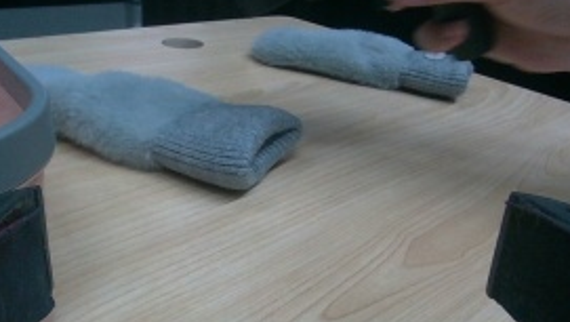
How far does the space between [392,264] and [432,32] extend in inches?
5.57

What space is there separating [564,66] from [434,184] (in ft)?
0.308

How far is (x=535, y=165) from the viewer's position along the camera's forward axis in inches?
14.11

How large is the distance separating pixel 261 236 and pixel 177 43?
0.386 m

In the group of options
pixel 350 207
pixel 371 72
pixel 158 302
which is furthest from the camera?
pixel 371 72

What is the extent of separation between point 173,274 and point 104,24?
1.741 m

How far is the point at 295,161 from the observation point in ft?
1.030

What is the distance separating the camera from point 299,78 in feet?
1.554

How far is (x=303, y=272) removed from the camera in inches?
8.36

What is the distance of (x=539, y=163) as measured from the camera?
365mm

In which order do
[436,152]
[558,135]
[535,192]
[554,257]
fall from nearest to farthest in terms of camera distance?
[554,257] → [535,192] → [436,152] → [558,135]

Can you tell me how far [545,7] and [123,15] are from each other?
1753 millimetres

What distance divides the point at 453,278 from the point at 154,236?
0.477ft

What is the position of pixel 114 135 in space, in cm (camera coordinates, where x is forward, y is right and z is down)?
(27.2, -10.5, -1.6)

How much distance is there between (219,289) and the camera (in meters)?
0.195

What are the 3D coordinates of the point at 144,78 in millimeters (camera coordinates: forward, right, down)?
(329, -104, -60)

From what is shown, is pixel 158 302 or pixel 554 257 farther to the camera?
pixel 158 302

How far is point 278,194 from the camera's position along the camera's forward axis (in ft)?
0.892

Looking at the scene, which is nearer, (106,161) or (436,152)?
(106,161)

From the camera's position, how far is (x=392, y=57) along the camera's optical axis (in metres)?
0.471

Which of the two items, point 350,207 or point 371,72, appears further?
point 371,72

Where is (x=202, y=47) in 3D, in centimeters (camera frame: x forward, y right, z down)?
(54.3, -9.8, -13.4)

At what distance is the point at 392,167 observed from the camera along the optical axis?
1.065ft
